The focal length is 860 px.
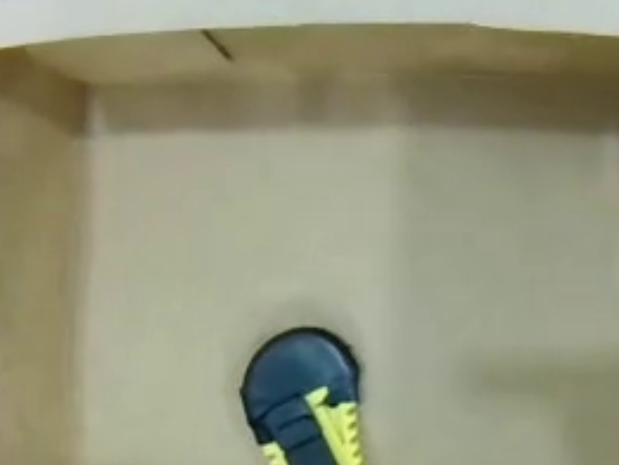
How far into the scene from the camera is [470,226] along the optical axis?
9.96 inches

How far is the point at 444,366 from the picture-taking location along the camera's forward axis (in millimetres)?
250

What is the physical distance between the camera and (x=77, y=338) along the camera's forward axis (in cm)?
27.5

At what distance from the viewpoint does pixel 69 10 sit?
19.3cm

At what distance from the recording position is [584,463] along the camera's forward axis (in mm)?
239

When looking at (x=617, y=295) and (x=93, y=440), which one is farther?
(x=93, y=440)

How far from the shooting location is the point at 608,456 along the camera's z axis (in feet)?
0.780

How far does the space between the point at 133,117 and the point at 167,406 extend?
95mm

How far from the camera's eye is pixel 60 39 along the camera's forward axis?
19.3cm

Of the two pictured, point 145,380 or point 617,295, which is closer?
point 617,295

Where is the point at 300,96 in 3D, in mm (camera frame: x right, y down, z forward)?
(-3, -43, 266)

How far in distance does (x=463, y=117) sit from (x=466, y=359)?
73mm

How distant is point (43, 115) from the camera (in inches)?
10.03

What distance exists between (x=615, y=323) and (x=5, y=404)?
7.04 inches

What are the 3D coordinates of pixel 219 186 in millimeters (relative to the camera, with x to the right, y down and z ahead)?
(-28, -15, 271)

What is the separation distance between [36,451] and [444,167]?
15.2cm

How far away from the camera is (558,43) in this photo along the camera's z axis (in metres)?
0.187

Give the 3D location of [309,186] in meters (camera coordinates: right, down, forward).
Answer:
(0.000, -0.014, 0.265)

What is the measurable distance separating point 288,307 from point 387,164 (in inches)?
2.08

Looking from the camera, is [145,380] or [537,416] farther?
[145,380]

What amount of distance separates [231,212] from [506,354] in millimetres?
95
